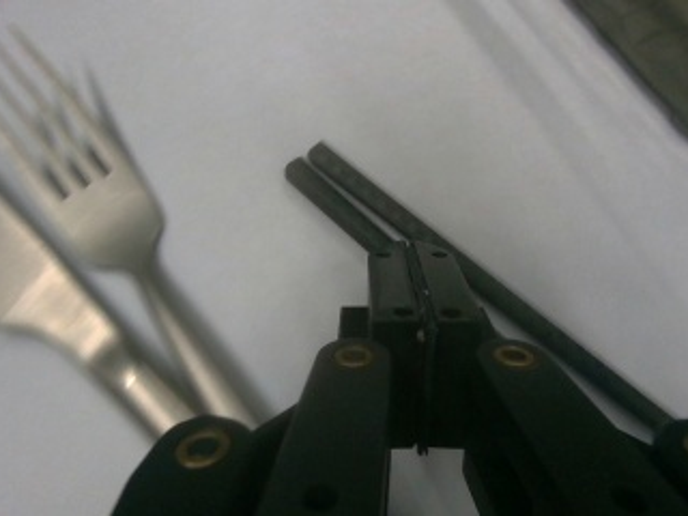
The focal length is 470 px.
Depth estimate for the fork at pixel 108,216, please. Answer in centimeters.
~11.9 cm.
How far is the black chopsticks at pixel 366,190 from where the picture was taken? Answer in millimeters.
~123 mm.
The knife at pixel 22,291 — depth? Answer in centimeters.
~11.1 cm.
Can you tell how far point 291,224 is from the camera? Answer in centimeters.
~12.1 cm.
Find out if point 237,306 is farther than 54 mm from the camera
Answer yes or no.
Yes.
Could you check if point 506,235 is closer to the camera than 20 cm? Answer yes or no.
Yes.
